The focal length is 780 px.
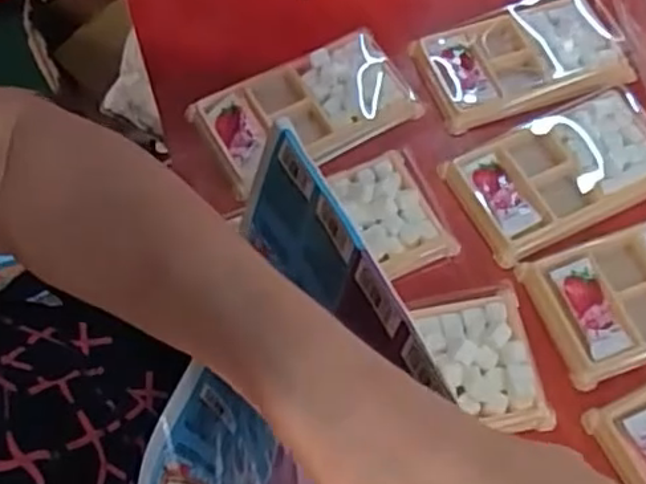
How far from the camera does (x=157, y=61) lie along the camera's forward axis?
0.561 meters

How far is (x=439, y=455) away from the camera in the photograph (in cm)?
18.6

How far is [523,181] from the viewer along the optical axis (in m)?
0.482

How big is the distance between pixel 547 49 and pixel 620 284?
0.583ft

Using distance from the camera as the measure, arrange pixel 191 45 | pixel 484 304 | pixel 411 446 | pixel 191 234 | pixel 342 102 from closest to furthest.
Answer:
pixel 411 446 → pixel 191 234 → pixel 484 304 → pixel 342 102 → pixel 191 45

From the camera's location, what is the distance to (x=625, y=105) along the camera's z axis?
1.641 ft

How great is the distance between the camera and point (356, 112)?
504 mm

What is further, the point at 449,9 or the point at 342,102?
the point at 449,9

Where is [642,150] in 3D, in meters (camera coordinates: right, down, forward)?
(0.202, -0.058, 0.488)

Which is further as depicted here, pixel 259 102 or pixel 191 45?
pixel 191 45

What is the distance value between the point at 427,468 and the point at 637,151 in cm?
36.9

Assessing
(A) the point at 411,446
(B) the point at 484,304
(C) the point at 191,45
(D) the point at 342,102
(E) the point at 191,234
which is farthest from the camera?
(C) the point at 191,45

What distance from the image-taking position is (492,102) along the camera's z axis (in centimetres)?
51.3

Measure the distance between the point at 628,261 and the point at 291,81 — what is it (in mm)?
239

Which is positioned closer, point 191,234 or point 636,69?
point 191,234

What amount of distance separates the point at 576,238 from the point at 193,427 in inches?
10.03

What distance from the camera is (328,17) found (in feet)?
1.855

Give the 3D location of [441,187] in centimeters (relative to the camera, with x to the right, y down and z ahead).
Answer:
(7.5, -3.5, 49.1)

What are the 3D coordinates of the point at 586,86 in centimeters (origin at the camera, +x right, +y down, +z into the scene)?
(17.5, -10.3, 51.2)

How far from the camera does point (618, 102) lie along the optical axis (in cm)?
50.1

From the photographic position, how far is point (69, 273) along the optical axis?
29.7 cm

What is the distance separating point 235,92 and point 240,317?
31.0 centimetres

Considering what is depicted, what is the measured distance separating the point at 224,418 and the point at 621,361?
0.738 ft
